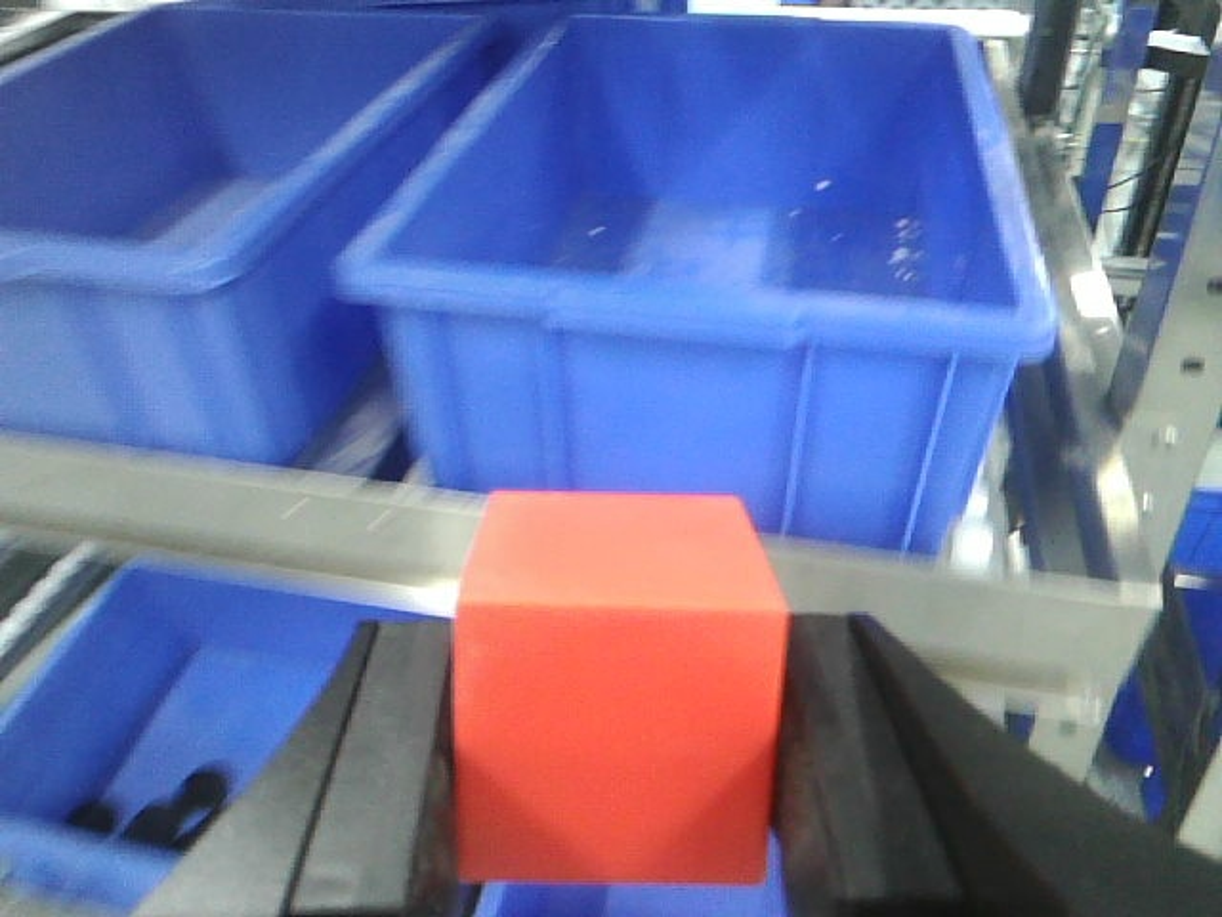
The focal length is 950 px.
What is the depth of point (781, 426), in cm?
50.9
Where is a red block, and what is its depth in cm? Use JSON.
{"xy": [621, 631], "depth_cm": 10.1}
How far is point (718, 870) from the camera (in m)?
0.115
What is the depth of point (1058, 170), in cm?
96.1
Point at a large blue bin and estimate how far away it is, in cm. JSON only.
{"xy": [184, 673], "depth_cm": 109.4}
